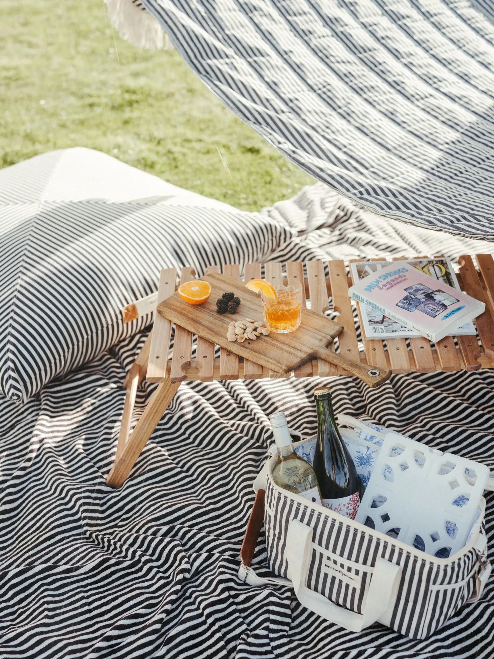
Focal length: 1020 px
From where the picture was taken, the point at (x=95, y=499) is about 2.0 metres away.
The z-distance from the camera to the cocktail glass is 1.9 metres.
The straight-line distance between the book cover with photo near (x=415, y=300) and the wooden cutting board near (x=264, y=346) is 0.3 metres.
Measured from the camera, the book cover with photo near (x=415, y=300) is 1.9 metres away.
From the lens, the wooden cutting board is about 1.9 metres away.
Going straight from the cocktail glass near (x=283, y=308) to the point at (x=226, y=11) covers 0.6 metres.
In this image, the point at (x=30, y=248) is behind the point at (x=226, y=11) by roughly 0.4 metres.
The point at (x=344, y=35) is at a depth of 2.1 metres.
